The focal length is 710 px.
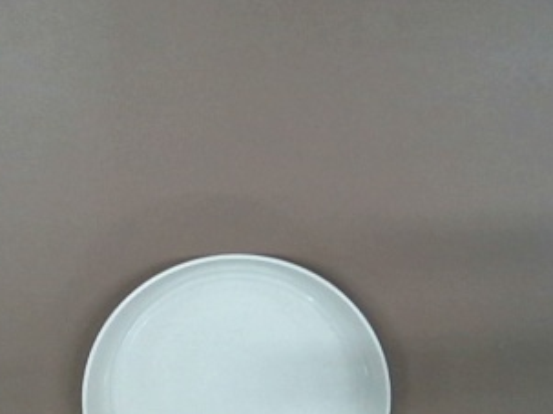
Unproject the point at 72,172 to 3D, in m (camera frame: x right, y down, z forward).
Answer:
(-0.129, -0.021, 0.443)

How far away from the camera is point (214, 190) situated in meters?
0.45

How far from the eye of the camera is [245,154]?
45.0 centimetres

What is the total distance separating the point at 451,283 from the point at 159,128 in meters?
0.21

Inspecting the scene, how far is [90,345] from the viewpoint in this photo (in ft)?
1.50

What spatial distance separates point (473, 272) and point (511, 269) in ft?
0.08

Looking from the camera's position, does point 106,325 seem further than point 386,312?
No

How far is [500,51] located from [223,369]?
26.7cm

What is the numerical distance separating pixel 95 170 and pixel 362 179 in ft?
0.55

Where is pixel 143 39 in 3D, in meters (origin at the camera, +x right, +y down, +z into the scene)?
(-0.082, -0.101, 0.437)

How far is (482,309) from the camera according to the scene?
1.547 feet

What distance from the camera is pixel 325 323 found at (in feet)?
1.50

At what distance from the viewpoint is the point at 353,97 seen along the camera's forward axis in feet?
1.48

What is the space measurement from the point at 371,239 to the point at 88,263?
0.18 m

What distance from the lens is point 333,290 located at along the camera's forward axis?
442 mm

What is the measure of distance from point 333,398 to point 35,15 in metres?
0.31

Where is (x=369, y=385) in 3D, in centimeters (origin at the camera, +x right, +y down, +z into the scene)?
(6.0, 11.7, 45.6)

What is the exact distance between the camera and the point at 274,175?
453 millimetres

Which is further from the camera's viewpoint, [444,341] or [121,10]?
[444,341]

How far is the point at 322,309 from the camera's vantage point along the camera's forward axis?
0.46 metres
